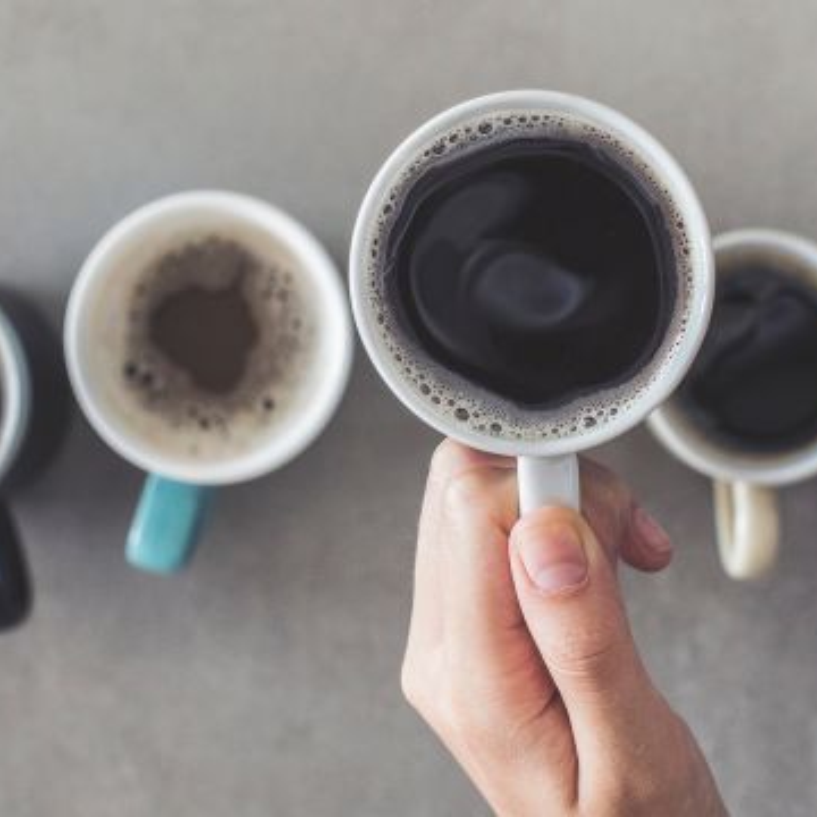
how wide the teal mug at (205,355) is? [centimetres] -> 8.7 centimetres or so.
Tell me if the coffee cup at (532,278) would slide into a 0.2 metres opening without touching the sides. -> Yes.
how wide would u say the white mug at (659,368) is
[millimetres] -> It measures about 83 millimetres.
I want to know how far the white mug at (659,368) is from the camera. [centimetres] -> Its depth is about 45.4 centimetres.
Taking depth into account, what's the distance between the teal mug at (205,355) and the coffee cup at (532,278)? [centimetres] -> Roughly 14.0 centimetres in a straight line.
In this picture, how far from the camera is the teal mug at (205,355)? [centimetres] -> Its depth is about 58.4 centimetres.
